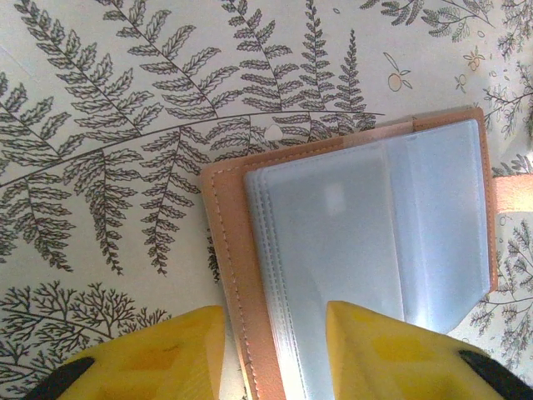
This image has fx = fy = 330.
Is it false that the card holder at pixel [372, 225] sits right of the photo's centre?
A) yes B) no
B
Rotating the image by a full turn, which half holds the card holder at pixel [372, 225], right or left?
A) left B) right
B
